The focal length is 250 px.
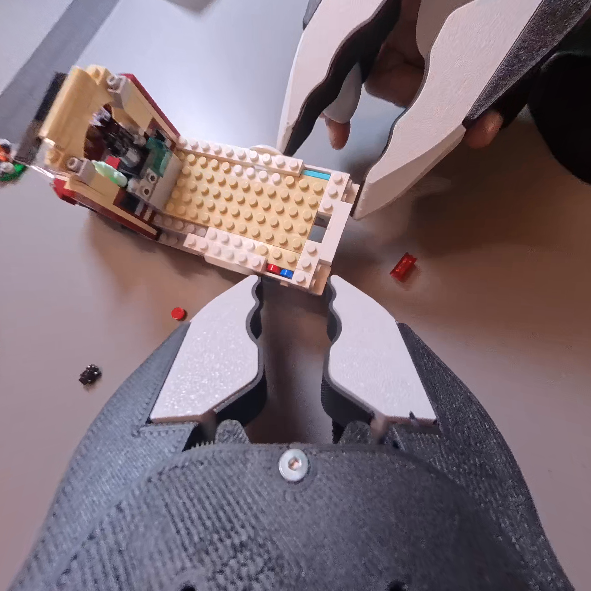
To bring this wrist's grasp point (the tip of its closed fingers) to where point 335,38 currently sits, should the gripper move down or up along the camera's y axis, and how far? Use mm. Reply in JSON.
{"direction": "up", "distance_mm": 106}

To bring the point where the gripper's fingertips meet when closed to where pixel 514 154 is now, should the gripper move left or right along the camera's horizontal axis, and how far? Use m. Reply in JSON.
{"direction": "right", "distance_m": 0.161}

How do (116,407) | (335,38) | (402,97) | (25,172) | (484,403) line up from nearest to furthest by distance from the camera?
1. (116,407)
2. (335,38)
3. (484,403)
4. (402,97)
5. (25,172)

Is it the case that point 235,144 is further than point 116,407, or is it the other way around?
point 235,144

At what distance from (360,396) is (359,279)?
0.102 metres

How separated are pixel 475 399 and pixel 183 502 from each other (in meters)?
0.073

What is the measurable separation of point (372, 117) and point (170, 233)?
177mm

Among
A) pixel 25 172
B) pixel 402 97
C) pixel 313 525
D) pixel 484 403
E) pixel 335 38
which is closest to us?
pixel 313 525

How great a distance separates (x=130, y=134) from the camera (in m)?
0.126

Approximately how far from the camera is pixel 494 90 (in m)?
0.092

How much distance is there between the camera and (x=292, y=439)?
13.5cm

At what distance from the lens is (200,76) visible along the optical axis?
0.215m

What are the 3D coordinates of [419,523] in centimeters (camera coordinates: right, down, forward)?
(2.1, 3.9, 4.3)

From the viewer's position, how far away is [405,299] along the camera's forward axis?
0.155 metres

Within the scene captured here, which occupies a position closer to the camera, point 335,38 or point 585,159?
point 335,38

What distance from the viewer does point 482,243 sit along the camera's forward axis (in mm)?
163

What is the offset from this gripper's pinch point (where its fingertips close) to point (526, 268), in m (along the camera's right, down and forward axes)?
(0.147, -0.008, 0.013)

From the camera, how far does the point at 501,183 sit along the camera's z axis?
176 millimetres

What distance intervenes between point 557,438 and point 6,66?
49.9cm

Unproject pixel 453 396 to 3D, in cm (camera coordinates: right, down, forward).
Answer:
(4.3, 2.7, 6.8)

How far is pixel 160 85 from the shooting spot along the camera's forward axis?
21.3cm

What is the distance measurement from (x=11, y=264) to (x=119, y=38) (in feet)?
0.753

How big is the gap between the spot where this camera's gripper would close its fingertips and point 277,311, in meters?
0.025

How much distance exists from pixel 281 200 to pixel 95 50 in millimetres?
265

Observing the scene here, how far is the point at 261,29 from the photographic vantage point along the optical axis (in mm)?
229

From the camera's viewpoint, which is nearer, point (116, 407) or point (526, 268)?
point (116, 407)

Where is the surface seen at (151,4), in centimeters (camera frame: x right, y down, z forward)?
(-14.2, -28.6, 24.4)
